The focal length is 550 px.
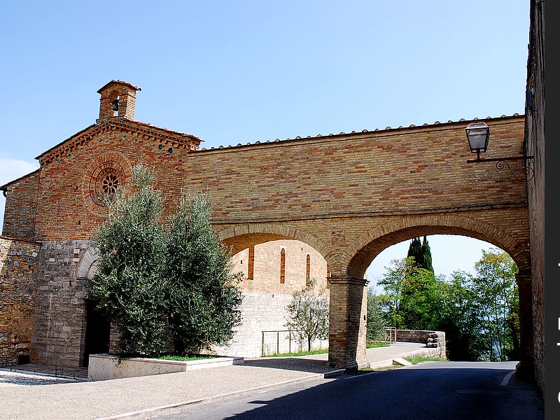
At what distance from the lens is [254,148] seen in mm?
16752

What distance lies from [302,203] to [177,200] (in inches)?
166

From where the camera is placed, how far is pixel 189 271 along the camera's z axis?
582 inches

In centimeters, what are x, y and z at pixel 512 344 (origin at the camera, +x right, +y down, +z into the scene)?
(1410, 812, 3355)

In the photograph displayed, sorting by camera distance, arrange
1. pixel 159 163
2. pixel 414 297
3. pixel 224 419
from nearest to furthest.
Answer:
pixel 224 419 → pixel 159 163 → pixel 414 297

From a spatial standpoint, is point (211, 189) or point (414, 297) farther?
point (414, 297)

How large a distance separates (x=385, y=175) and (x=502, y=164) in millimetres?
2978

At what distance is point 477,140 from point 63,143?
14838mm

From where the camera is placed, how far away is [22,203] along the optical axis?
2073 cm

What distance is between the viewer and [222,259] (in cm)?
1529

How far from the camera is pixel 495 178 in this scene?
1390 cm

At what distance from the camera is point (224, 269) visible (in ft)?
49.9

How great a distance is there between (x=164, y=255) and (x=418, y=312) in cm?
2549

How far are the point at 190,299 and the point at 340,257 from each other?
4.18 metres

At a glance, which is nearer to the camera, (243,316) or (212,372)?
(212,372)

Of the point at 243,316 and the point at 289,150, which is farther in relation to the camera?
the point at 243,316

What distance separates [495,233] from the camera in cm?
1365

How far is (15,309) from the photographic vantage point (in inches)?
724

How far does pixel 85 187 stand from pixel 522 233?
13965 millimetres

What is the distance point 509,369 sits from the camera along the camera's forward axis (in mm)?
17477

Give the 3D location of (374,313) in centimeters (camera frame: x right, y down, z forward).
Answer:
(462, 506, 2700)

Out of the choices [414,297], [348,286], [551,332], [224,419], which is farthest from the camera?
[414,297]

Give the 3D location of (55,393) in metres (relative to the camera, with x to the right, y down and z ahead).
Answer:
(-3.69, 3.01, 9.14)
